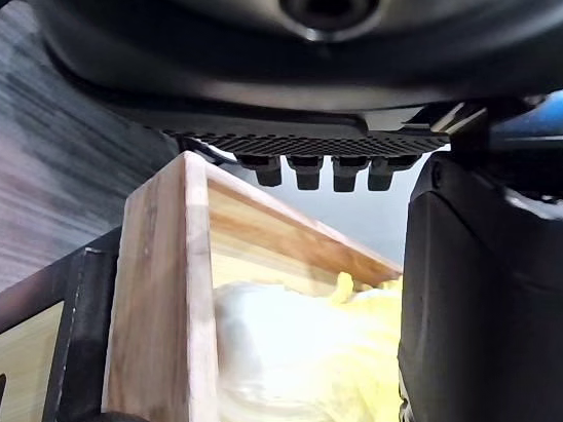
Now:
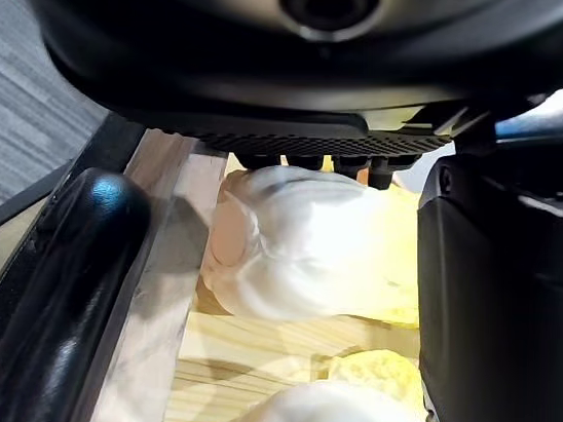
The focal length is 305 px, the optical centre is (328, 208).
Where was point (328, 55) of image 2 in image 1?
on the gripper
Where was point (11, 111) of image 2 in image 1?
out of view
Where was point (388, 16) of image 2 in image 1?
on the gripper
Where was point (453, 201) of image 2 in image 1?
on the gripper
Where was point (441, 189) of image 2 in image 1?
on the gripper
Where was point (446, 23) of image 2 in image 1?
on the gripper
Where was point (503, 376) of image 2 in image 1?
on the gripper
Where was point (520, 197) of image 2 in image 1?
on the gripper
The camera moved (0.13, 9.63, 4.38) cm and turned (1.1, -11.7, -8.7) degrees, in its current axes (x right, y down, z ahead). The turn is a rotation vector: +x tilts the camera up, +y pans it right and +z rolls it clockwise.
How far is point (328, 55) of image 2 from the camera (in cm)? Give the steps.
In image 1: it moves with the camera, so can't triangulate
Depth ≈ 4.5 cm
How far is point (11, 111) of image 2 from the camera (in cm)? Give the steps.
In image 1: out of view, so can't triangulate
Depth ≈ 64.4 cm
